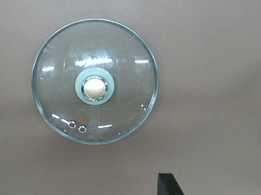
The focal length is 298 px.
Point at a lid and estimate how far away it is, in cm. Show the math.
Pixel: (95, 81)
Opposite edges: (32, 81), (158, 81)
Apparent size = 158 - 32 = 126 px
Physical size ≈ 24.0 cm
Depth = focal length × physical size / apparent size = 298 × 24.0 / 126 = 56.8 cm
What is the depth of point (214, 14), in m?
0.555
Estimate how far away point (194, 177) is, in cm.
58.7
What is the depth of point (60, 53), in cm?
56.5
